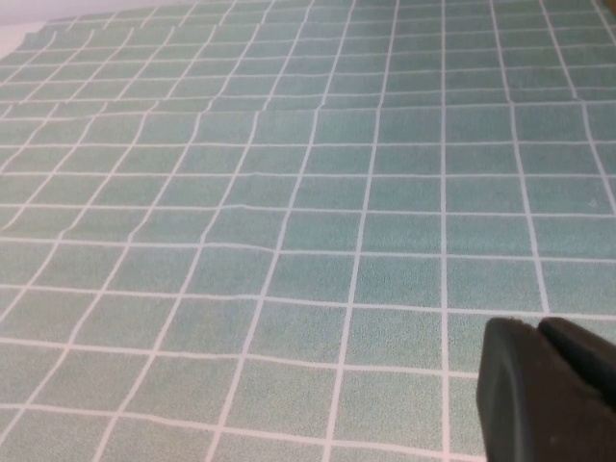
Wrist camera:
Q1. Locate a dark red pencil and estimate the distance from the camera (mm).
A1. The camera can't see the dark red pencil from here.

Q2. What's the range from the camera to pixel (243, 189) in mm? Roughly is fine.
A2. It's about 392mm away.

